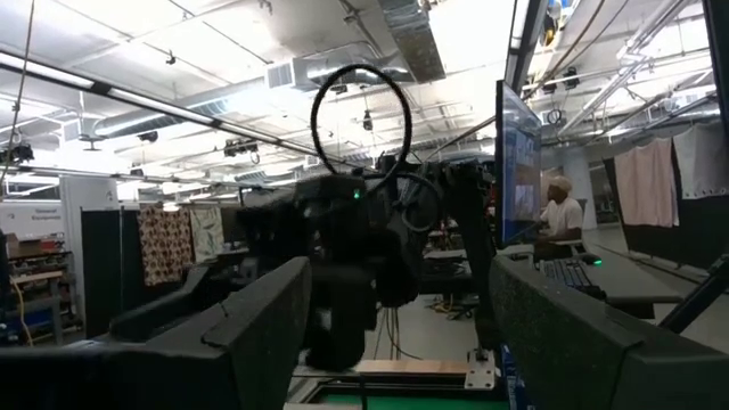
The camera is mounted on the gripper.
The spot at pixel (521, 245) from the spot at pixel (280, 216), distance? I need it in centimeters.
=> 132.3 centimeters.
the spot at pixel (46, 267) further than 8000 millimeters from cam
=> No.
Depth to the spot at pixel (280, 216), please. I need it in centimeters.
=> 26.5 centimeters.
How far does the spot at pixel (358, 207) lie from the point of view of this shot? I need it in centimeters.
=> 33.6 centimeters.
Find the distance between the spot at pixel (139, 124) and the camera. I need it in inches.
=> 165.1 inches.
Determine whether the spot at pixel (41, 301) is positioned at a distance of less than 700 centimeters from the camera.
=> Yes.
